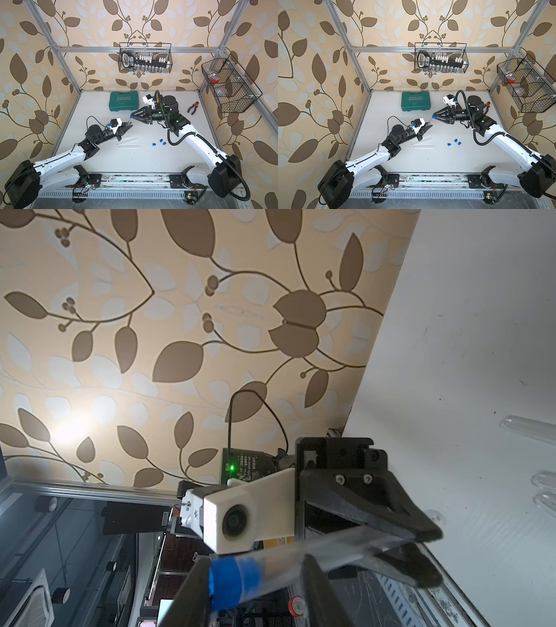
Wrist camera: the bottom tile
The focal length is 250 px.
Q: lateral offset of the blue stopper seen at (234, 581) from the end effector's fingertips.

left by 6 mm

